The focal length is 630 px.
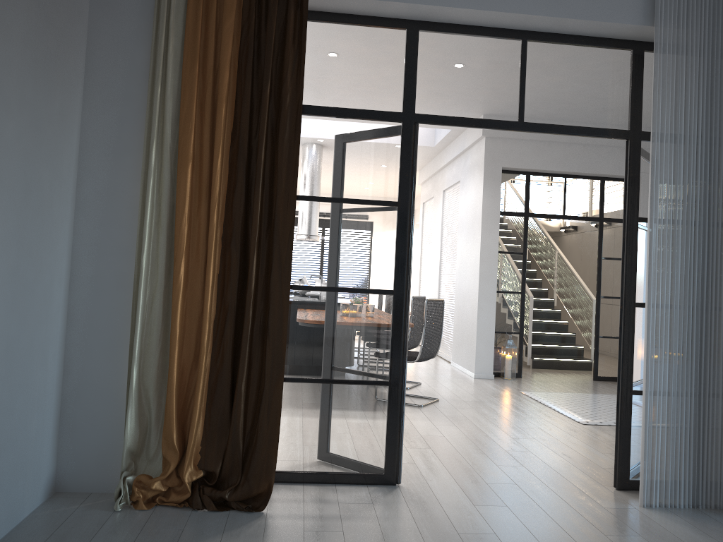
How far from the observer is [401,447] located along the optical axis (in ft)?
11.7

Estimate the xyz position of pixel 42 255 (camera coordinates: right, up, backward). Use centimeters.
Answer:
(-147, 0, -288)

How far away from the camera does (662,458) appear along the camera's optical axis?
3.46 m

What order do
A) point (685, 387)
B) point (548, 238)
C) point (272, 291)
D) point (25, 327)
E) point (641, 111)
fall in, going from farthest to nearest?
point (548, 238) > point (641, 111) > point (685, 387) > point (272, 291) > point (25, 327)

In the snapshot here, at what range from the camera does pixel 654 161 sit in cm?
352

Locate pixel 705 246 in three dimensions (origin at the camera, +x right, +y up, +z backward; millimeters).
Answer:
(1937, 45, -3522)

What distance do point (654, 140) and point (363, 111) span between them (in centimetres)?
165

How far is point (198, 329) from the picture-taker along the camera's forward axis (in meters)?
3.21

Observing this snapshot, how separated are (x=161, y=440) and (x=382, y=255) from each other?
5.06ft

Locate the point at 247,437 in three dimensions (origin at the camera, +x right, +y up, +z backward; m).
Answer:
(-0.57, -0.92, -3.15)

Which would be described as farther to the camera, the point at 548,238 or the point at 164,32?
the point at 548,238

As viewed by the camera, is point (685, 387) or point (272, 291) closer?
point (272, 291)

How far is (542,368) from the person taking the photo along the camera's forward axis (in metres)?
9.16

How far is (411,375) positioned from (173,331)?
5.08 m

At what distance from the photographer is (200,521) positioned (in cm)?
292

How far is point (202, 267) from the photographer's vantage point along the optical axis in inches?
127

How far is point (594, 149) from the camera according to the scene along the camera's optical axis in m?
8.15

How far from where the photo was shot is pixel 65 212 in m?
3.13

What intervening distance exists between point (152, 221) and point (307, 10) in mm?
1361

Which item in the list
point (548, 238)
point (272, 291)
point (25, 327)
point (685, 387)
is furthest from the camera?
point (548, 238)

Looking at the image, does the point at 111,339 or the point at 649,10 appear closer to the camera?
the point at 111,339

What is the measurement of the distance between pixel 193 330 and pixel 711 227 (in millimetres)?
2901

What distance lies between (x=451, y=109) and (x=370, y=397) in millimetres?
1744
